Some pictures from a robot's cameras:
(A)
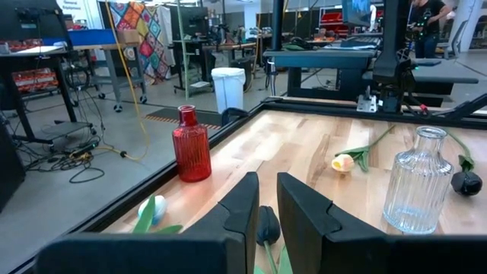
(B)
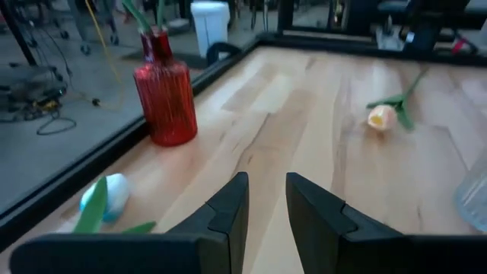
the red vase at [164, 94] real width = 55 millimeters
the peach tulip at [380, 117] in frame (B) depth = 296 millimeters
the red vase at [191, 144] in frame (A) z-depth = 404 millimeters
